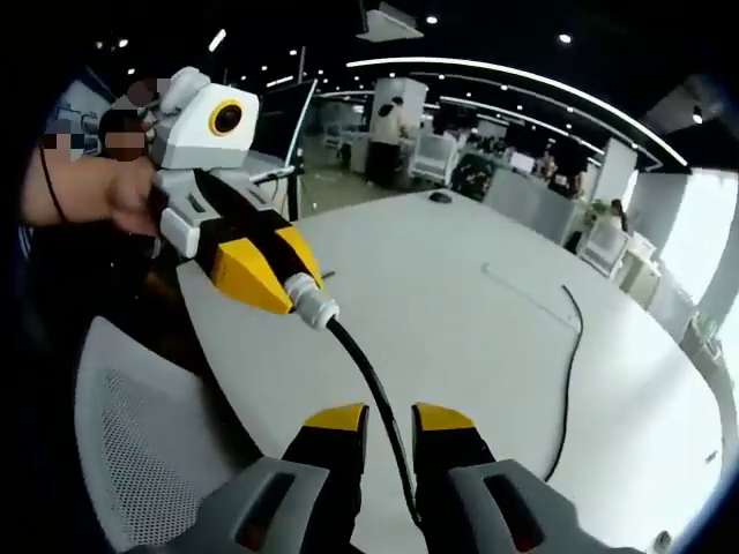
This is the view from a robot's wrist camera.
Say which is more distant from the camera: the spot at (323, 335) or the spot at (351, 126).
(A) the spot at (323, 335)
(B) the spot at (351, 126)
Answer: B
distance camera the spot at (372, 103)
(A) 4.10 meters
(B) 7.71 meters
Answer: A
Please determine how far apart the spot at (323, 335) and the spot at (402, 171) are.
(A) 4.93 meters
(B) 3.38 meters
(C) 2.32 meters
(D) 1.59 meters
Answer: B
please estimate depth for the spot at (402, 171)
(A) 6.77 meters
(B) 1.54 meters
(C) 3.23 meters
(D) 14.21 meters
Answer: C
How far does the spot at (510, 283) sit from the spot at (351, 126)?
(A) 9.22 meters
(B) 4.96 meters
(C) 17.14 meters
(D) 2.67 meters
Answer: B
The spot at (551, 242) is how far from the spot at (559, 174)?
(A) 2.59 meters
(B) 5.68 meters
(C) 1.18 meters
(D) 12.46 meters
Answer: A
